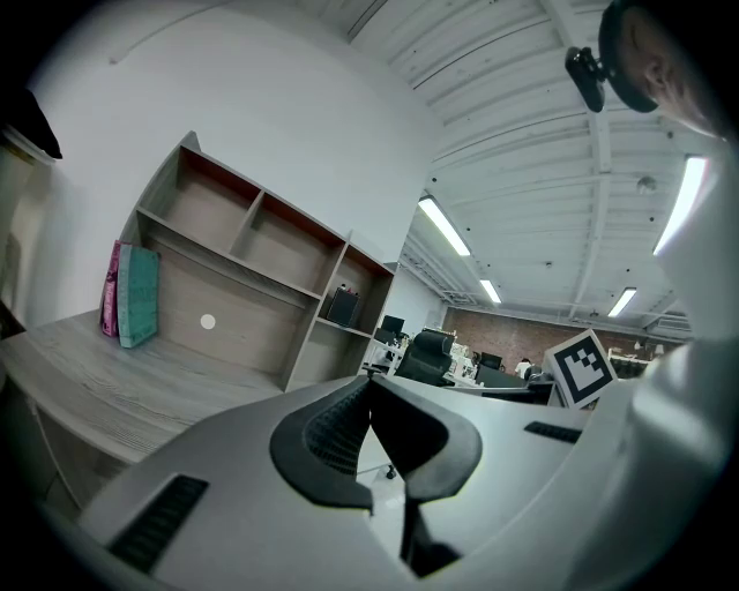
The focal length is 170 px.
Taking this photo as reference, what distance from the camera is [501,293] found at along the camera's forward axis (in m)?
3.932

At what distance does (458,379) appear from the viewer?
6.443 ft

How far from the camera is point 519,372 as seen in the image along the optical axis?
2.806 m

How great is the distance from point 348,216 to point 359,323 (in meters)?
0.477

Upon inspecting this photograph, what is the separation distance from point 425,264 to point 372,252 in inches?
140.06

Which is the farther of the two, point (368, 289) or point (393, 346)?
point (393, 346)

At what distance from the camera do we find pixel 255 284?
529mm

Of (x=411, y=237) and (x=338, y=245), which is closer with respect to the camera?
(x=338, y=245)

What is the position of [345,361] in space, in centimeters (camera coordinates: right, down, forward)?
(-9.3, 30.8, 72.7)

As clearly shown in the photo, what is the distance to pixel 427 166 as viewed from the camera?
3.388 ft

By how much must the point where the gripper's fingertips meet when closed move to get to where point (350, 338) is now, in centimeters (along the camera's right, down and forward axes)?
(-8.3, 16.0, 65.8)

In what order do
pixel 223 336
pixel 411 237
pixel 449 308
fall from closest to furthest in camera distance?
pixel 223 336 → pixel 411 237 → pixel 449 308

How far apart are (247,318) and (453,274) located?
4.290m

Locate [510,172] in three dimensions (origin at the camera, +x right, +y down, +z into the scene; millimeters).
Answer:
(1497, -1243, 1292)

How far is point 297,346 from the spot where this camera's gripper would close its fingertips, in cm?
51.7

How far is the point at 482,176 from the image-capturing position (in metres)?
1.514

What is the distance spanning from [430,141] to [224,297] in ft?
5.313

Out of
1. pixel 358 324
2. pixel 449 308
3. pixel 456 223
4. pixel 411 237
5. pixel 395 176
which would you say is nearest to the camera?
pixel 358 324

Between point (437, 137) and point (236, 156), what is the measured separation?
4.838ft

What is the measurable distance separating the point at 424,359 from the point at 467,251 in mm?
1698

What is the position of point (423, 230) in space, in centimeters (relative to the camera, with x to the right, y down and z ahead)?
(98.9, -108.4, 289.9)

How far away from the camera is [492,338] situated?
4.351 metres

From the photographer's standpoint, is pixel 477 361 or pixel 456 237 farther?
pixel 477 361

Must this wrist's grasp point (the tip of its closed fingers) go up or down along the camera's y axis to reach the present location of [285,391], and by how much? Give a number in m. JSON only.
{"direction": "down", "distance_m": 0.268}

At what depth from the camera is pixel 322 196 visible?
0.646m

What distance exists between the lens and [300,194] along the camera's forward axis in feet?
1.951

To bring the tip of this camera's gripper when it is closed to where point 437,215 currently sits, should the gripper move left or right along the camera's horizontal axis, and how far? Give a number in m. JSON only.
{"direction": "right", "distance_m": 0.808}
